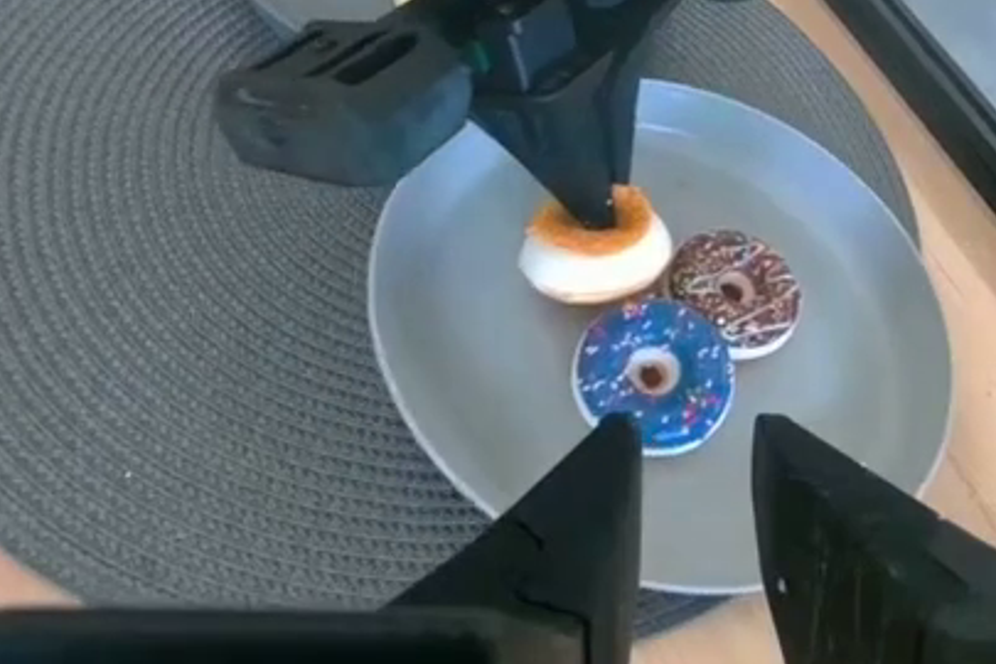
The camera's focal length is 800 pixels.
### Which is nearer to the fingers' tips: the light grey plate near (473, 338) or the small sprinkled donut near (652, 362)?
The small sprinkled donut.

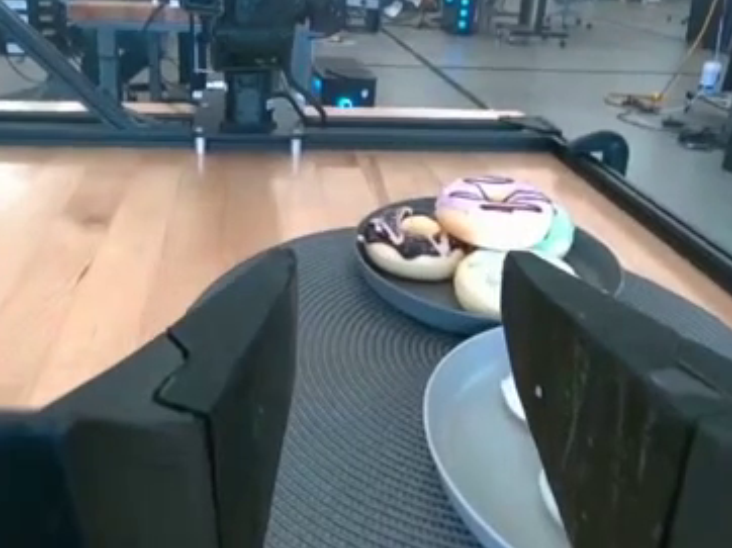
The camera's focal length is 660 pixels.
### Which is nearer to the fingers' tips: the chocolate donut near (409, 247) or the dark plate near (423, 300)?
The dark plate.

